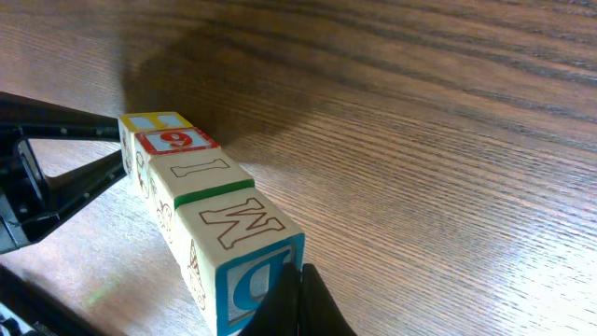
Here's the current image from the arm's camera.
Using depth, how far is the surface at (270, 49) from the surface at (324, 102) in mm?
34 mm
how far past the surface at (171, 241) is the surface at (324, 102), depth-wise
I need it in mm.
26 mm
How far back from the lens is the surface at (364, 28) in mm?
117 mm
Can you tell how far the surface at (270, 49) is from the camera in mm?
136 mm
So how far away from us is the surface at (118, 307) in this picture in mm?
284 mm
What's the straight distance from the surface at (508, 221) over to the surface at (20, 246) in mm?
214 mm
